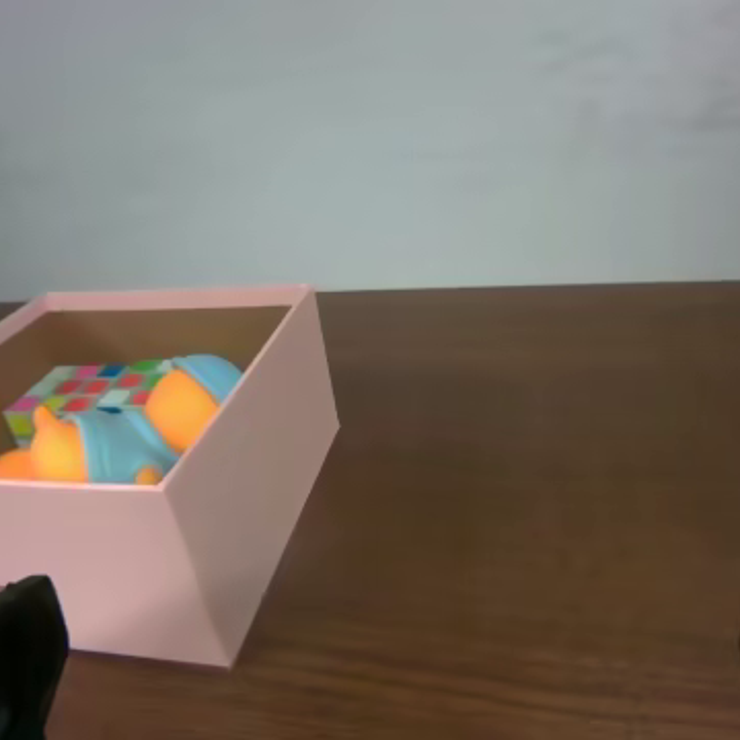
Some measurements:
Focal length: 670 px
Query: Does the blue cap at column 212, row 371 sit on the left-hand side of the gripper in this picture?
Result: yes
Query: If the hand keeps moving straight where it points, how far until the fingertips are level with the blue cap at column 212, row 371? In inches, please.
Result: 8.5 inches
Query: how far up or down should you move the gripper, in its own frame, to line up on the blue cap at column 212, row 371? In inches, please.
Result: 2.5 inches down
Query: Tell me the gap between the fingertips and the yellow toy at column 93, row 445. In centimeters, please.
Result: 22.6 centimeters
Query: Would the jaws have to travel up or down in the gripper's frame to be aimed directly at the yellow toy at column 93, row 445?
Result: down
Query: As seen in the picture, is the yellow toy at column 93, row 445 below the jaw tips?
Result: no
